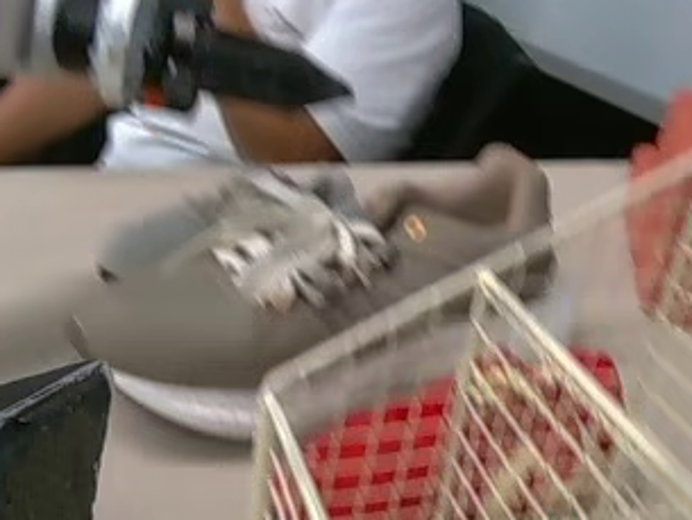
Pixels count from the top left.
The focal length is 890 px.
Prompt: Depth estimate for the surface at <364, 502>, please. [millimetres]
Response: about 318 mm

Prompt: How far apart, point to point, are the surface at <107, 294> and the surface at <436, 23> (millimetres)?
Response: about 561 mm

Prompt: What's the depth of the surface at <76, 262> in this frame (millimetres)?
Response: about 523 mm

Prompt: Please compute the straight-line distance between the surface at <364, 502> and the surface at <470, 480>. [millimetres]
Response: about 41 mm

